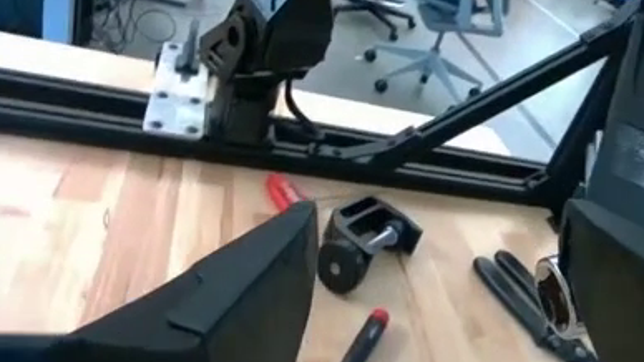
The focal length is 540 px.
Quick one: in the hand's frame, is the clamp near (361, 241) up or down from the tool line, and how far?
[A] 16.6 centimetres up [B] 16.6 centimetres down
[B]
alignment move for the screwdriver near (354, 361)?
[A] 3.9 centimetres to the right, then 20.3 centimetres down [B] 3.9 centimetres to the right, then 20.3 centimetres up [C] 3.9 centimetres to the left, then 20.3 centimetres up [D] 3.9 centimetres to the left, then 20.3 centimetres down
[D]
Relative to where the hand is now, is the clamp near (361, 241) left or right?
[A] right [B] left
[B]
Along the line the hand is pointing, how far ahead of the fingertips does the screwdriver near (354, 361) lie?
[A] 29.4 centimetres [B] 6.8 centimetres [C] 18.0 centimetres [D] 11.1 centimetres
[C]
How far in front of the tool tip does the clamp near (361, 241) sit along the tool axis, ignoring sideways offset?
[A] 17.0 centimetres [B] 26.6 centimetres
[B]
